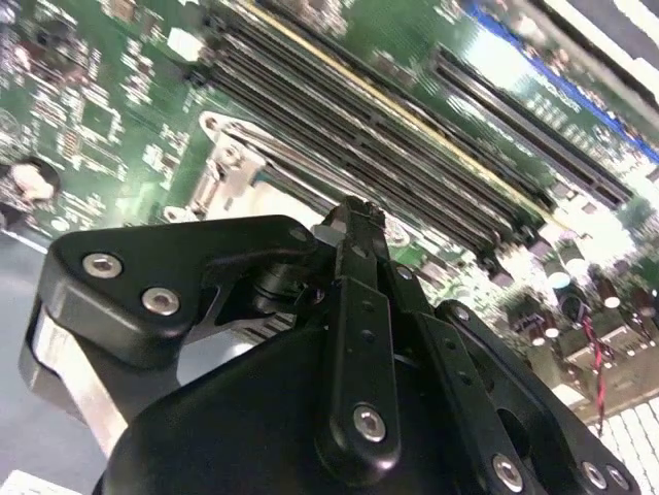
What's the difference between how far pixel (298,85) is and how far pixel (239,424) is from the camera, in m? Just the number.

0.090

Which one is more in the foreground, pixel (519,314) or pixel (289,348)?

pixel (289,348)

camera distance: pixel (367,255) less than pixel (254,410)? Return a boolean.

false

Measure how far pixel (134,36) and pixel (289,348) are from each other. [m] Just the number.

0.139

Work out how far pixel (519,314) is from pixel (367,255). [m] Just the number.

0.112

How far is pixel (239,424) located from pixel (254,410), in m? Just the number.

0.004

